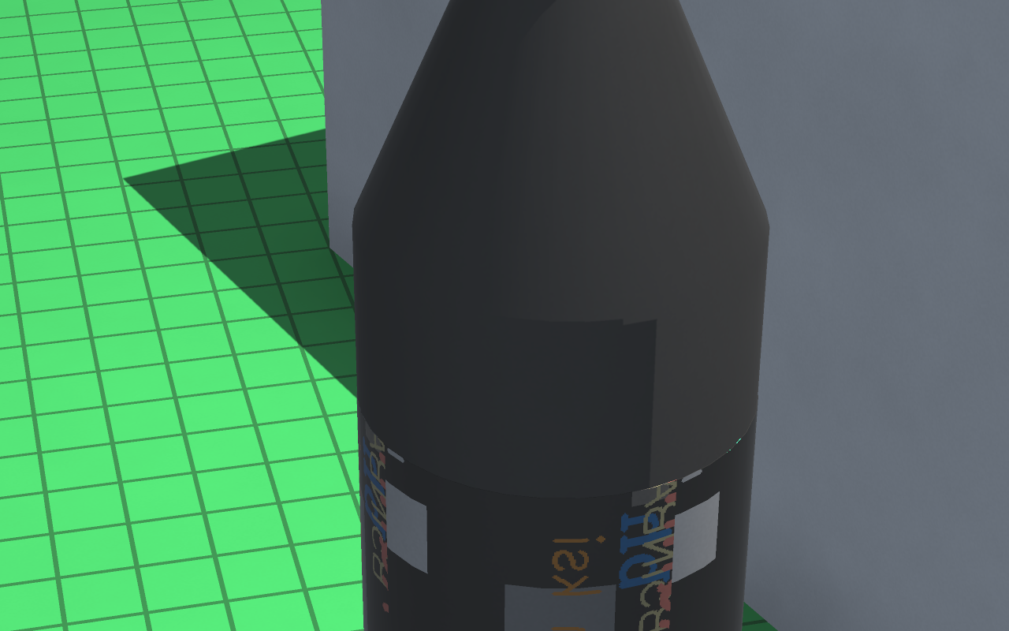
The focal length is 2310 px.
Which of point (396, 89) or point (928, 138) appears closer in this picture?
point (928, 138)

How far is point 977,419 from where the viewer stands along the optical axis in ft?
1.718

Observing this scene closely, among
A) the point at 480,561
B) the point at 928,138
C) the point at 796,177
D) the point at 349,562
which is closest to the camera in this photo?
the point at 480,561

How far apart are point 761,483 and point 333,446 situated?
0.149 metres

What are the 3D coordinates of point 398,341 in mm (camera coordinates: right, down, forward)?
(-19, 5, 407)

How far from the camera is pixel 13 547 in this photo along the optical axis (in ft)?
2.136

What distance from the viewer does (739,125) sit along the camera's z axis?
1.885 feet

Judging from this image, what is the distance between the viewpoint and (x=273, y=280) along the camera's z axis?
0.788 metres

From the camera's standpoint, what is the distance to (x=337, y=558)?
648mm

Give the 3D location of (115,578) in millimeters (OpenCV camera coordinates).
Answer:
(-107, 73, 639)

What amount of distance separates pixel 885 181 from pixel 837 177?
0.018 meters

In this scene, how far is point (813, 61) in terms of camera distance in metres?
0.542

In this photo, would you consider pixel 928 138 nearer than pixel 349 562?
Yes

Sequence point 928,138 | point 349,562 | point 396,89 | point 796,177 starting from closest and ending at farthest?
point 928,138, point 796,177, point 349,562, point 396,89

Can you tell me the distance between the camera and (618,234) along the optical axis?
38.9cm

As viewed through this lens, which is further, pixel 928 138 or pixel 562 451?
pixel 928 138

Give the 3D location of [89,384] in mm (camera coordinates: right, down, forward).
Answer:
(-131, 22, 728)

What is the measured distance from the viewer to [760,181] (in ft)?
1.880

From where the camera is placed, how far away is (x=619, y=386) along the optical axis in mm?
397

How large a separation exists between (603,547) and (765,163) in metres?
0.181

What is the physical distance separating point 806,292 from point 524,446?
18.2 cm

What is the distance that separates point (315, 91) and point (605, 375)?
1.789ft

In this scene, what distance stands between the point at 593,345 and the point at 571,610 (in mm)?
55
